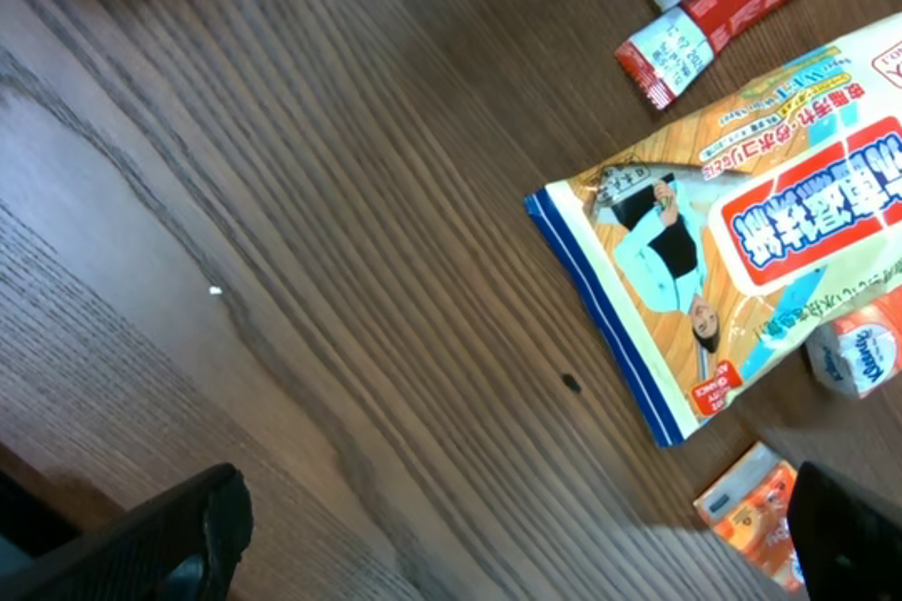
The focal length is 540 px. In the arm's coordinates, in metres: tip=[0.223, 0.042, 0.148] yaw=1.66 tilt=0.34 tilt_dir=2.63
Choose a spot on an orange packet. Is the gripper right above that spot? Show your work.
Orange packet: pixel (744, 501)
Going straight down, the gripper lands at: (450, 312)
Offset right in the image ≈ 0.150 m
Offset up in the image ≈ -0.101 m
Image right, in the arm's axes = (cos(yaw), sin(yaw)) = (cos(1.66), sin(1.66)) = (-0.089, 0.996)
Image up, in the arm's axes = (-sin(yaw), cos(yaw)) = (-0.996, -0.089)
Move = offset right × image right + offset up × image up = 0.150 × (-0.089, 0.996) + (-0.101) × (-0.996, -0.089) = (0.087, 0.158) m
Target = tip + move = (0.223, 0.042) + (0.087, 0.158) = (0.310, 0.200) m
Distance to move = √(0.087² + 0.158²) = 0.180 m
Lined up (within 0.02 m)? 0.180 ≥ 0.02, so no
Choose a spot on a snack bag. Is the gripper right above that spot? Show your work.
Snack bag: pixel (856, 181)
Going straight down, the gripper lands at: (450, 312)
Offset right in the image ≈ 0.172 m
Offset up in the image ≈ 0.062 m
Image right, in the arm's axes = (cos(yaw), sin(yaw)) = (cos(1.66), sin(1.66)) = (-0.089, 0.996)
Image up, in the arm's axes = (-sin(yaw), cos(yaw)) = (-0.996, -0.089)
Move = offset right × image right + offset up × image up = 0.172 × (-0.089, 0.996) + 0.062 × (-0.996, -0.089) = (-0.077, 0.166) m
Target = tip + move = (0.223, 0.042) + (-0.077, 0.166) = (0.146, 0.208) m
Distance to move = √((-0.077)² + 0.166²) = 0.183 m
Lined up (within 0.02 m)? 0.183 ≥ 0.02, so no
